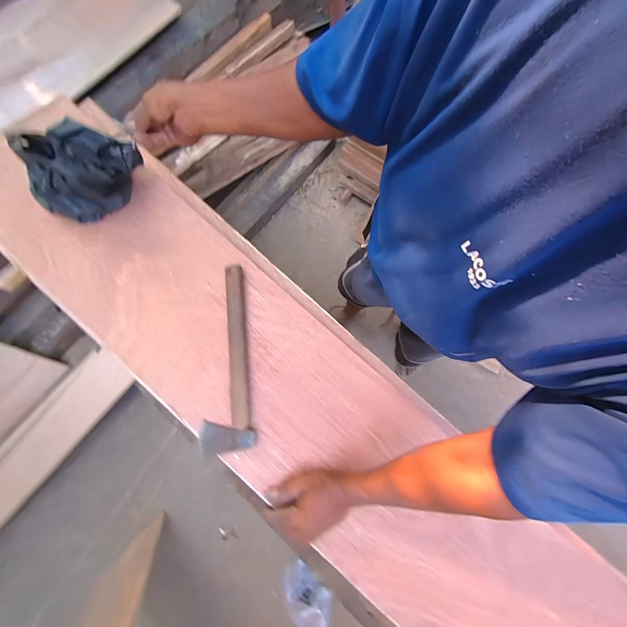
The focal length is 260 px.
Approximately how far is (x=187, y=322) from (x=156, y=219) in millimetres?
231

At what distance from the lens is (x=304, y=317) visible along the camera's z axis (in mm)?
531

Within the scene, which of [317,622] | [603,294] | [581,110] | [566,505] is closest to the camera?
[581,110]

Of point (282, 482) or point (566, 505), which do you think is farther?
point (282, 482)

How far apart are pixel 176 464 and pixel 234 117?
4.281ft

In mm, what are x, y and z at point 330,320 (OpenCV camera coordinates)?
(37, 16, 567)

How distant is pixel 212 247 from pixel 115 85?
1.001 metres

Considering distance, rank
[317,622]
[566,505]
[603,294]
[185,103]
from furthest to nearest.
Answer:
[317,622] > [185,103] > [566,505] > [603,294]

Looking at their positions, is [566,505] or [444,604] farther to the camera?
[444,604]

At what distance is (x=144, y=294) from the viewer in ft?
1.651

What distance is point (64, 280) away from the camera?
0.491 metres

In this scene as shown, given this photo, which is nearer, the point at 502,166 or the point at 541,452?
the point at 502,166

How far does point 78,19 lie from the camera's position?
1.009 meters

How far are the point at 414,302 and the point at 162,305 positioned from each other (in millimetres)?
448

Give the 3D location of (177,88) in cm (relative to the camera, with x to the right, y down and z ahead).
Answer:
(-19.6, -32.5, 37.9)

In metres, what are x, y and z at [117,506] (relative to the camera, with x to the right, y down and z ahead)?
(-0.814, 0.804, 1.094)

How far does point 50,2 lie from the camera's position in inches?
37.75

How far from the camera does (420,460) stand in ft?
1.216

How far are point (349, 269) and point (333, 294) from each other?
48.4 centimetres

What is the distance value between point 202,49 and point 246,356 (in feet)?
4.290

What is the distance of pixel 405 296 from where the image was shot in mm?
328

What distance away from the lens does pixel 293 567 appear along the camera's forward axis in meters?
1.099

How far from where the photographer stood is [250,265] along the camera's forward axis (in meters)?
0.540
